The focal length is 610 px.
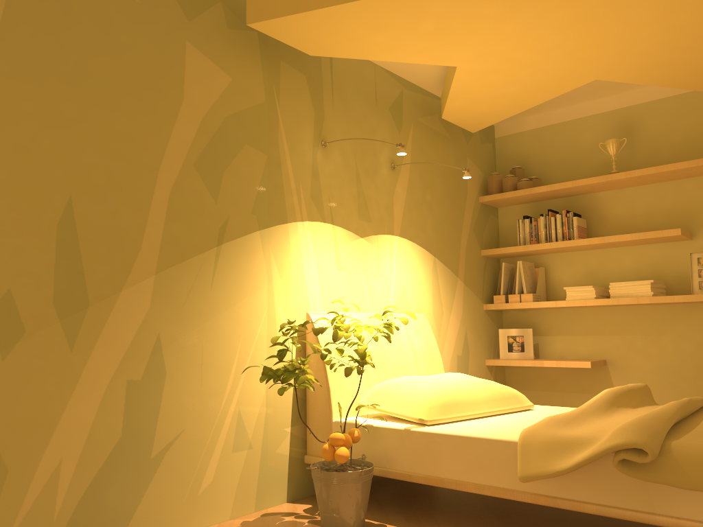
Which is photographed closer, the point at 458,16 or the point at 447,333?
the point at 458,16

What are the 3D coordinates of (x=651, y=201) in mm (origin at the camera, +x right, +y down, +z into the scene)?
(1991, -412, 4037)

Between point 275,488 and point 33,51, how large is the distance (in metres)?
2.05

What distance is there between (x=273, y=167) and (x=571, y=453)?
1.83m

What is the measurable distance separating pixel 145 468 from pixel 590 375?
10.1 feet

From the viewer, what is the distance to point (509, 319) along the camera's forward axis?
4628 mm

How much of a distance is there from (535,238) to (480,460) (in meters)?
2.33

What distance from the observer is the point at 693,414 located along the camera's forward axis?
2581 millimetres

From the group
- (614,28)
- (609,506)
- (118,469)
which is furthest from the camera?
(614,28)

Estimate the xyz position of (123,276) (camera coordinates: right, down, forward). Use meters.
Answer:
(-0.87, 0.05, 2.32)

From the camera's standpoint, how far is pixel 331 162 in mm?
3294

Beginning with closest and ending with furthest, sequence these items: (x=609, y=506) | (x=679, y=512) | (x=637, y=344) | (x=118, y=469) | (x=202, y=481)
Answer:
(x=679, y=512) < (x=609, y=506) < (x=118, y=469) < (x=202, y=481) < (x=637, y=344)

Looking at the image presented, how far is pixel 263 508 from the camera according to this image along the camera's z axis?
274 cm

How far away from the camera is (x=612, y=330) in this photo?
414 centimetres

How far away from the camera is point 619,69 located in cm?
324

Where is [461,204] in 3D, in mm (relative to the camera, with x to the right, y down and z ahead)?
(778, -417, 4325)

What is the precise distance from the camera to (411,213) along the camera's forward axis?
3.84m

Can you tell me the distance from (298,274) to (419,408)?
89cm

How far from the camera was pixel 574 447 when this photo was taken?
6.73 ft

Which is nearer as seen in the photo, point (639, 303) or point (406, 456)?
point (406, 456)

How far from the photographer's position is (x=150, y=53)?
8.18 ft

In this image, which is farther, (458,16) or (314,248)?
(314,248)

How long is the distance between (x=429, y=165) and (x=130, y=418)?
8.33 feet
